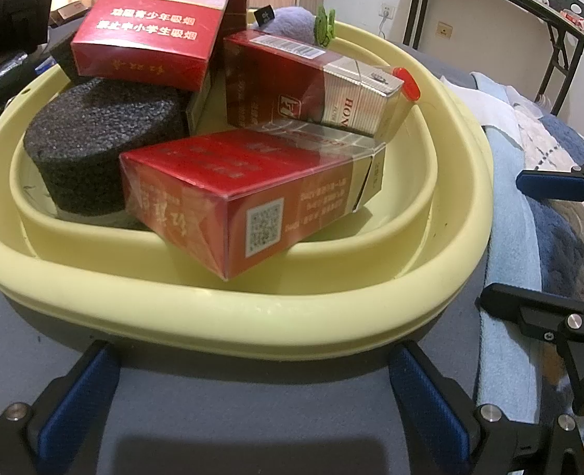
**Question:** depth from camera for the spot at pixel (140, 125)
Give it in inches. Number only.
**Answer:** 3.4

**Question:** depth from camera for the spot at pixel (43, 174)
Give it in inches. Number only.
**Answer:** 3.1

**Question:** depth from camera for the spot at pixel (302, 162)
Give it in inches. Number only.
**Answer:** 3.4

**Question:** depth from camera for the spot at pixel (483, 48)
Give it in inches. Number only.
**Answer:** 55.1

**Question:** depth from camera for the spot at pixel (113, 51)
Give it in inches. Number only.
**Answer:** 3.1

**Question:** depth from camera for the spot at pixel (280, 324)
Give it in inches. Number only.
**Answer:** 2.7

